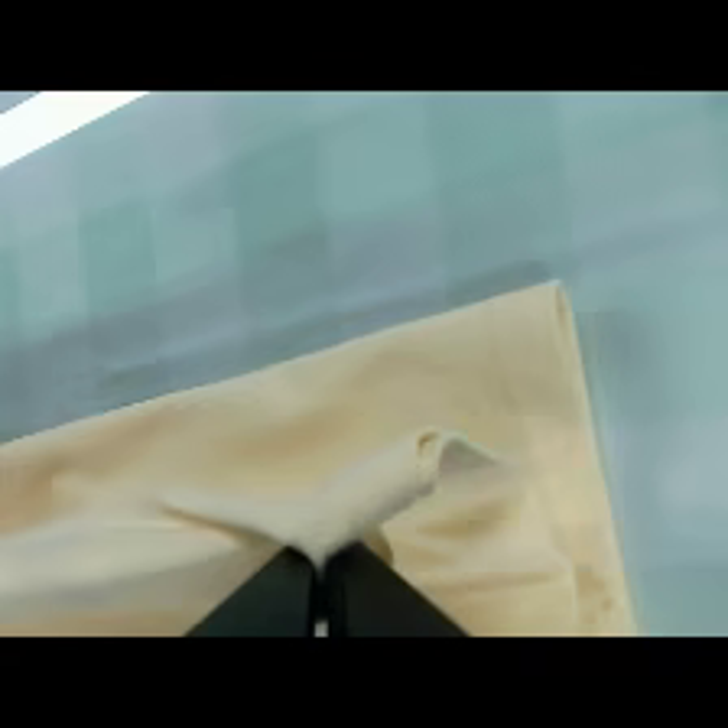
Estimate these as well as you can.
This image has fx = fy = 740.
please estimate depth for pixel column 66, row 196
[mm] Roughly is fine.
322
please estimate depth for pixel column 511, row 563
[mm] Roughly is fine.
213
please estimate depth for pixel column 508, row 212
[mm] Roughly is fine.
228
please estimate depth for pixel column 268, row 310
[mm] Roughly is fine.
271
